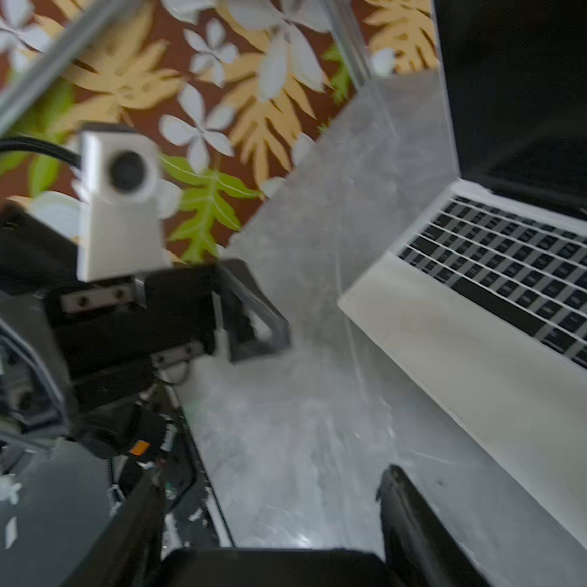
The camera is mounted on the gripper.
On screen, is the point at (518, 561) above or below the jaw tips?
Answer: Below.
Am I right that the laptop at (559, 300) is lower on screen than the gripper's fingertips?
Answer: No.
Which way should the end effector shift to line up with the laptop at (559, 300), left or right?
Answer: Right.
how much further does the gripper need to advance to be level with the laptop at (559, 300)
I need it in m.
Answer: 0.198 meters.
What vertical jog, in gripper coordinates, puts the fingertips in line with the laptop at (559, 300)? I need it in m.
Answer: 0.047 meters down.
